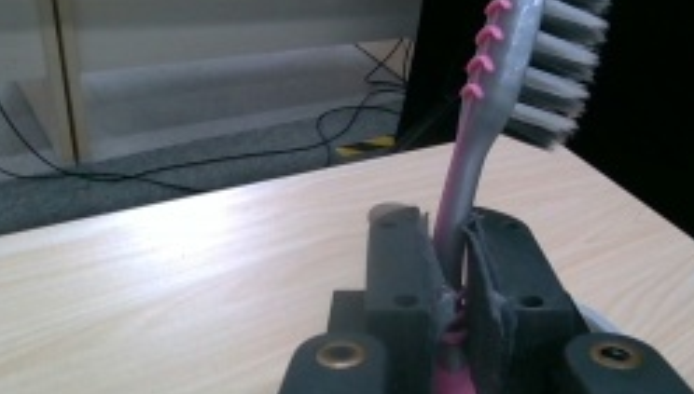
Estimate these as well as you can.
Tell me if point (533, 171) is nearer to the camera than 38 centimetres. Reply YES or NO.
NO
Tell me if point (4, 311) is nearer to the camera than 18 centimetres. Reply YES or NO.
NO
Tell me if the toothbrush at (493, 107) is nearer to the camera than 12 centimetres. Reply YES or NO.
YES
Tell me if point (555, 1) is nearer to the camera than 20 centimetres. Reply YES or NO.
YES
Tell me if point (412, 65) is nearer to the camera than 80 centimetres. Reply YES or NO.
NO
